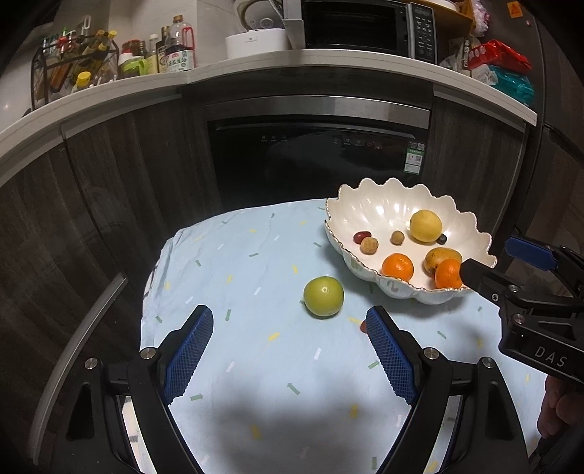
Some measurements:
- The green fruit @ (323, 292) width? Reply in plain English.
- Something like 4.7 centimeters.
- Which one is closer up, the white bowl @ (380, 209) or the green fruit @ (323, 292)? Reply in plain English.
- The green fruit is in front.
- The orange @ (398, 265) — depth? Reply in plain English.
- Around 26.6 centimeters.
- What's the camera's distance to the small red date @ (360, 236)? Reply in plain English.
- 34.5 centimeters or so.
